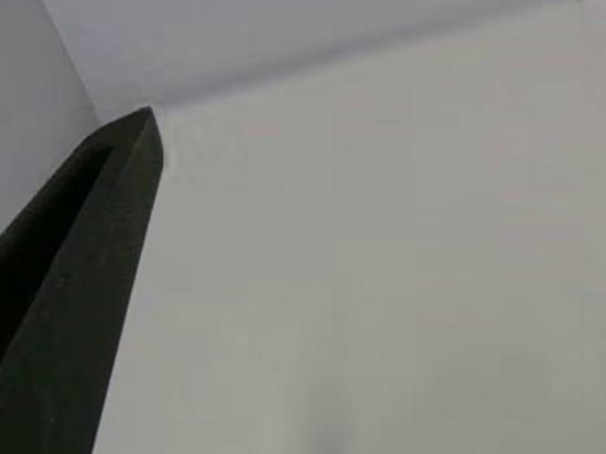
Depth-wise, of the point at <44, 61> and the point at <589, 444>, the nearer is the point at <589, 444>.
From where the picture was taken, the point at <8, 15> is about 23.8 inches away.
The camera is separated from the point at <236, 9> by 25.5 inches.
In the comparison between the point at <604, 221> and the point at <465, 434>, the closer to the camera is the point at <465, 434>.
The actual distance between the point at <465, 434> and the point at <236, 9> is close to 17.5 inches.
